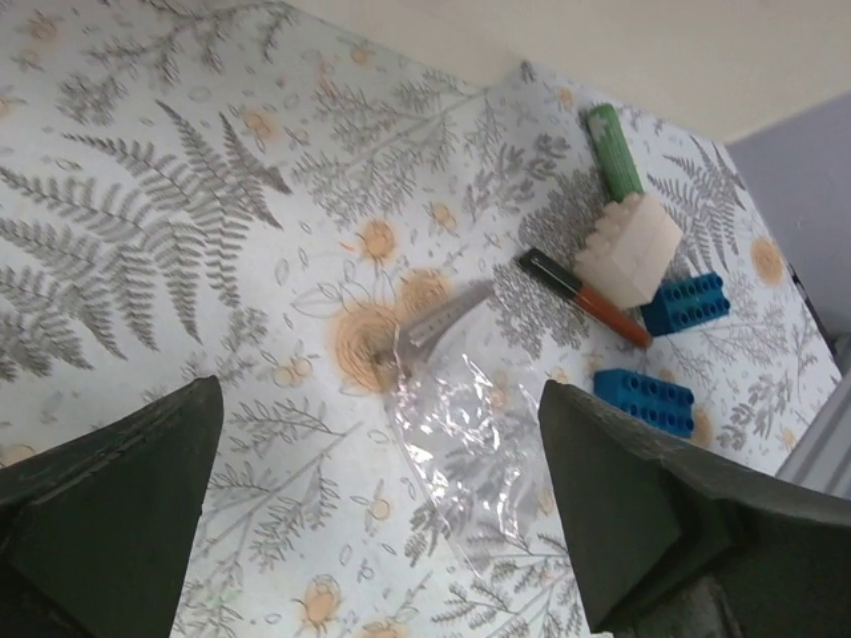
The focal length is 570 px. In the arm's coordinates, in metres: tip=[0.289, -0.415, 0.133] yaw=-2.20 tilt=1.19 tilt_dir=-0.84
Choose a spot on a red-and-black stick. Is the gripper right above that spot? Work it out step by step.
Red-and-black stick: at (584, 295)
Spot straight below the gripper: (258, 430)
Offset right in the image: about 0.188 m
Offset up in the image: about 0.086 m
Image right, in the arm's axes = (cos(yaw), sin(yaw)) = (cos(-2.20), sin(-2.20)) = (-0.589, -0.808)
Image up, in the arm's axes = (-sin(yaw), cos(yaw)) = (0.808, -0.589)
Move = offset right * image right + offset up * image up = 0.188 * (-0.589, -0.808) + 0.086 * (0.808, -0.589) = (-0.041, -0.203) m
Goal = tip + move = (0.289, -0.415) + (-0.041, -0.203) = (0.248, -0.618) m
Distance to move = sqrt((-0.041)^2 + (-0.203)^2) = 0.207 m
Lined up (within 0.02 m)? 0.207 >= 0.02, so no
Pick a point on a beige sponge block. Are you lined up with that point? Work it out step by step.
Beige sponge block: at (628, 249)
Spot straight below the gripper: (258, 430)
Offset right in the image: about 0.204 m
Offset up in the image: about 0.112 m
Image right, in the arm's axes = (cos(yaw), sin(yaw)) = (cos(-2.20), sin(-2.20)) = (-0.589, -0.808)
Image up, in the arm's axes = (-sin(yaw), cos(yaw)) = (0.808, -0.589)
Move = offset right * image right + offset up * image up = 0.204 * (-0.589, -0.808) + 0.112 * (0.808, -0.589) = (-0.030, -0.231) m
Goal = tip + move = (0.289, -0.415) + (-0.030, -0.231) = (0.259, -0.646) m
Distance to move = sqrt((-0.030)^2 + (-0.231)^2) = 0.233 m
Lined up (within 0.02 m)? 0.233 >= 0.02, so no
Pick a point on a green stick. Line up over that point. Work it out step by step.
Green stick: at (616, 153)
Spot straight below the gripper: (258, 430)
Offset right in the image: about 0.222 m
Offset up in the image: about 0.188 m
Image right, in the arm's axes = (cos(yaw), sin(yaw)) = (cos(-2.20), sin(-2.20)) = (-0.589, -0.808)
Image up, in the arm's axes = (-sin(yaw), cos(yaw)) = (0.808, -0.589)
Move = offset right * image right + offset up * image up = 0.222 * (-0.589, -0.808) + 0.188 * (0.808, -0.589) = (0.021, -0.290) m
Goal = tip + move = (0.289, -0.415) + (0.021, -0.290) = (0.310, -0.705) m
Distance to move = sqrt(0.021^2 + (-0.290)^2) = 0.291 m
Already lined up (within 0.02 m)? 0.291 >= 0.02, so no
